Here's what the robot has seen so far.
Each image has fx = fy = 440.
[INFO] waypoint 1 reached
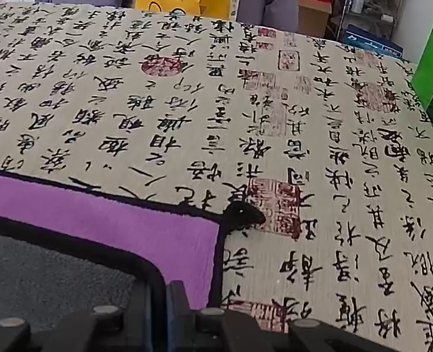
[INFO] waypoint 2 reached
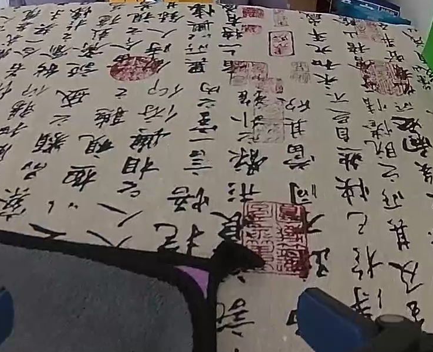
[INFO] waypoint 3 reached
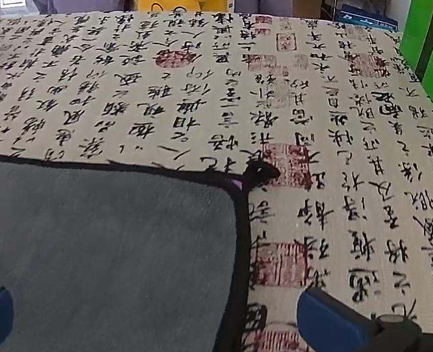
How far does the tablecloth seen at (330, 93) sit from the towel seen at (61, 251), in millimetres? 297 millimeters
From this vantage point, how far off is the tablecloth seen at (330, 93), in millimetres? 425 millimeters
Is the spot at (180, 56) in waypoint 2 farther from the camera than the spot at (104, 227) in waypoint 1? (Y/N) Y
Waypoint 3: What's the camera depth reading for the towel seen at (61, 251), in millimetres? 274 millimeters
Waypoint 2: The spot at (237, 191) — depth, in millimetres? 268 millimeters
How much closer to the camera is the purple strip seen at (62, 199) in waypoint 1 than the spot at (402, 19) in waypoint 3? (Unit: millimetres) 1367 millimeters
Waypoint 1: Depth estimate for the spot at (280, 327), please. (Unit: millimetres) 236 millimeters
